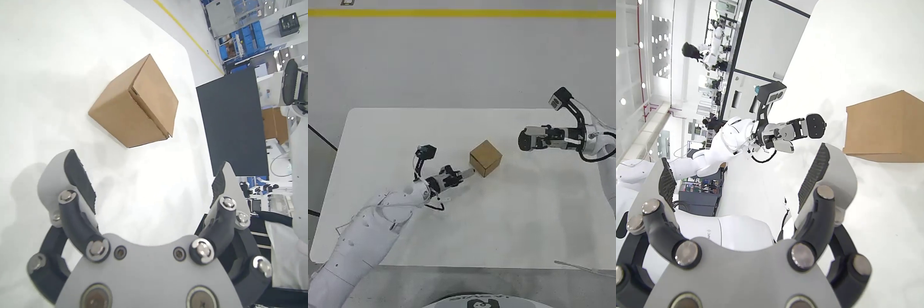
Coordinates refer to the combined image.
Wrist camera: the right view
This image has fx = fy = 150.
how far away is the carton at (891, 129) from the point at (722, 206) ~573 centimeters
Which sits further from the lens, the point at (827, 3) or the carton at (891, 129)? It would be the point at (827, 3).
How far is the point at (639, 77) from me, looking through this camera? 470 centimeters, roughly.
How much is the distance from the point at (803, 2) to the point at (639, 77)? It's about 593 centimeters.
